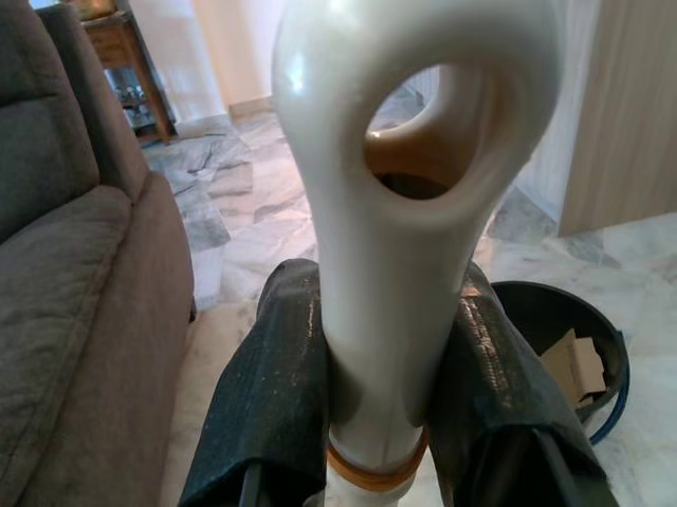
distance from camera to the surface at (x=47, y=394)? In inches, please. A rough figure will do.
~19 inches
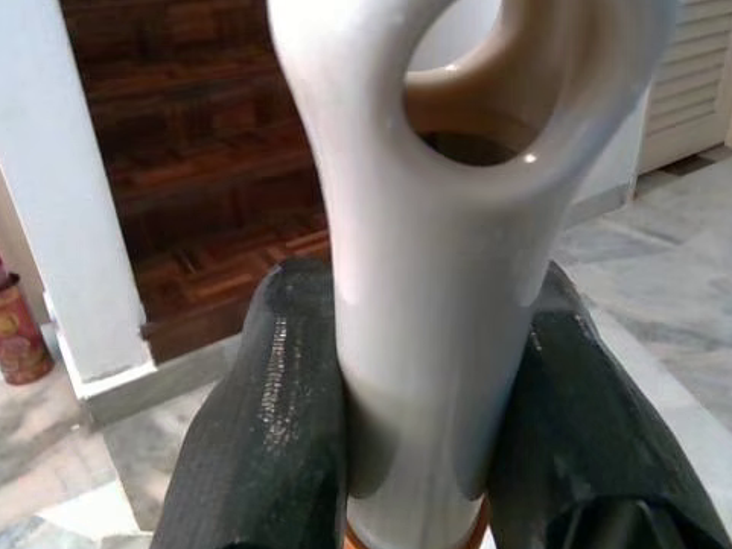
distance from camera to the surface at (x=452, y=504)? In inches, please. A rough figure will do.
~3 inches
